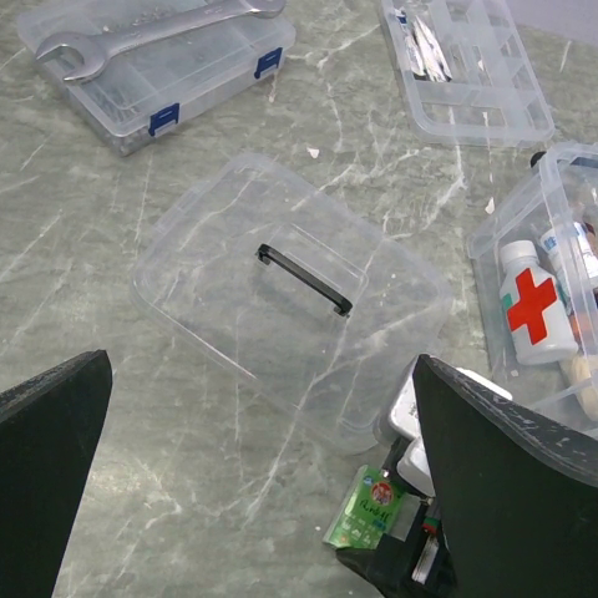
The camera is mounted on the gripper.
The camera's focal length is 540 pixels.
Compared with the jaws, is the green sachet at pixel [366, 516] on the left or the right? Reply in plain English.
Horizontally, the green sachet at pixel [366, 516] is offset from the gripper to the right.
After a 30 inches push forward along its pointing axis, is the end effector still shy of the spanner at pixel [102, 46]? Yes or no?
no
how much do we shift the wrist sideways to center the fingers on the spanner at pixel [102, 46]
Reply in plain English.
Centering the tool tip on the spanner at pixel [102, 46] calls for a sideways translation of 5.4 inches left.
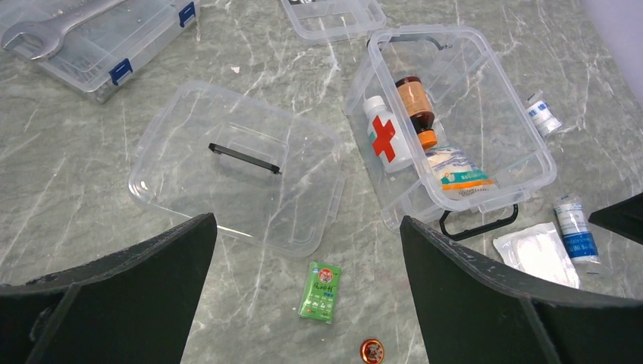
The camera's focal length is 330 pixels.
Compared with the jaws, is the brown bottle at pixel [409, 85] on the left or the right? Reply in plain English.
Horizontally, the brown bottle at pixel [409, 85] is offset from the gripper to the right.
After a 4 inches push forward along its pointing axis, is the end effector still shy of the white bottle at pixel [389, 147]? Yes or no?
yes
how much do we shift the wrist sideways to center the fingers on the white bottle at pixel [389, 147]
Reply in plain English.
Centering the tool tip on the white bottle at pixel [389, 147] calls for a sideways translation of 3.2 inches right.
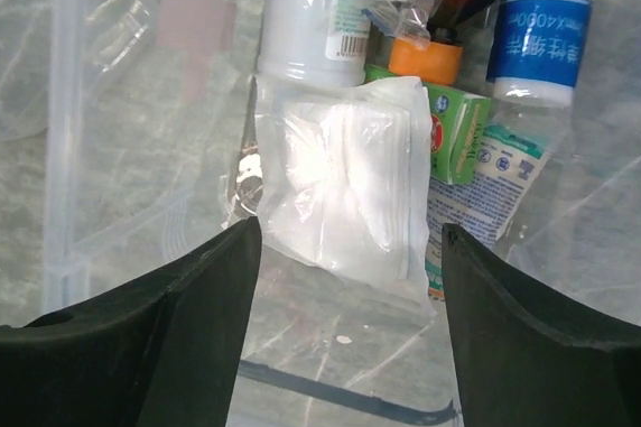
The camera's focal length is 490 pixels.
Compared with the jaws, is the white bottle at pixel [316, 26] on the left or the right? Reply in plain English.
Horizontally, the white bottle at pixel [316, 26] is offset from the gripper to the left.
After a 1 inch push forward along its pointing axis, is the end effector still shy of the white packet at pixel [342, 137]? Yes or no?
yes
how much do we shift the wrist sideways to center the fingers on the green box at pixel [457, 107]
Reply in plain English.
Centering the tool tip on the green box at pixel [457, 107] calls for a sideways translation of 1.5 inches right.
